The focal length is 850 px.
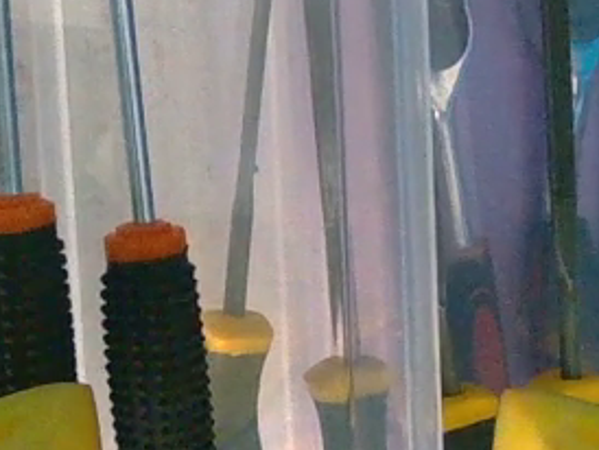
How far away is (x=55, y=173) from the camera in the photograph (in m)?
0.22

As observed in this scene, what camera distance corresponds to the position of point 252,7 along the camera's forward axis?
0.758ft

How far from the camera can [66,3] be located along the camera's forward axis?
8.50 inches

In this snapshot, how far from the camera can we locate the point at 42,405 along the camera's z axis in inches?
3.36

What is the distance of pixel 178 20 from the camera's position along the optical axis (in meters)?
0.23

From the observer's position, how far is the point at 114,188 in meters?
0.23

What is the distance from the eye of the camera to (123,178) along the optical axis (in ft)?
0.75

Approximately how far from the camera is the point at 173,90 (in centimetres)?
22.9
